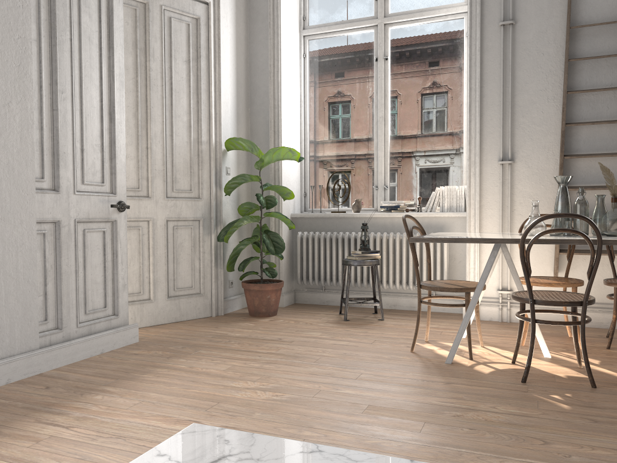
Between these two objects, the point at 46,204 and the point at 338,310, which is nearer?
the point at 46,204

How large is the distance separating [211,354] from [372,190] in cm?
267

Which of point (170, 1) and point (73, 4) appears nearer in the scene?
point (73, 4)

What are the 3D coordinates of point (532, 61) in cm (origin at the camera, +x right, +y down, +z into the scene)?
(186, -144, 443)

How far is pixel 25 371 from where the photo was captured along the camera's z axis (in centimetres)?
303

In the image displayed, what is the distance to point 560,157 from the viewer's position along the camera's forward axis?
428 centimetres

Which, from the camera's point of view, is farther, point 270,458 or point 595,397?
point 595,397

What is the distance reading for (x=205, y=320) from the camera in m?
4.70

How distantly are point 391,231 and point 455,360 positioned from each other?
2047 millimetres

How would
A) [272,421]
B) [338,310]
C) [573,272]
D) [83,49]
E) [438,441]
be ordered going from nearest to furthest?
[438,441] < [272,421] < [83,49] < [573,272] < [338,310]

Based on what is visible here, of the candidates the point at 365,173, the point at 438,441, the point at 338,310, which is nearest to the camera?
the point at 438,441

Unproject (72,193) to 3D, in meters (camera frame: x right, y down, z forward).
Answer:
(-1.50, -0.27, 3.39)

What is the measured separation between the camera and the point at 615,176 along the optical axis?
13.9ft

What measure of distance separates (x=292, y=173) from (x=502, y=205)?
2.13 m

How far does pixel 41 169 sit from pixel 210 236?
1835mm

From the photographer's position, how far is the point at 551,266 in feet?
14.5

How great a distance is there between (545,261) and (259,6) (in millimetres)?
3644

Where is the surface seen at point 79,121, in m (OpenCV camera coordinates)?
(-1.48, -0.74, 3.47)

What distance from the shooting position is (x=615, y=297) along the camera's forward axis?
3.61 m

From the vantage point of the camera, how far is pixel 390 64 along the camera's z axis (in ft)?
17.7

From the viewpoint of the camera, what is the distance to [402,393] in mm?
2736

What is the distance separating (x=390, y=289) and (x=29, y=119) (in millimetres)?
3454

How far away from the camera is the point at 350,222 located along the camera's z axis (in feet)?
17.6
